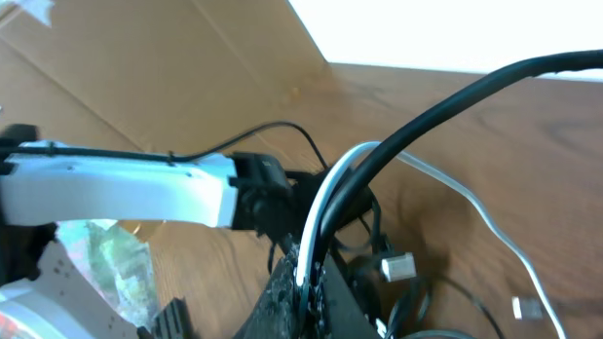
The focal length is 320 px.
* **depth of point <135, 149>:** 0.880 metres.
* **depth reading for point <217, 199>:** 0.285 metres.
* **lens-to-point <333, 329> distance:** 0.060 metres.
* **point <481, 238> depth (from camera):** 0.409 metres.
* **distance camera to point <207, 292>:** 0.647 metres.
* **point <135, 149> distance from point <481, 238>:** 0.855 metres.
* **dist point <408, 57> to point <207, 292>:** 0.684 metres.
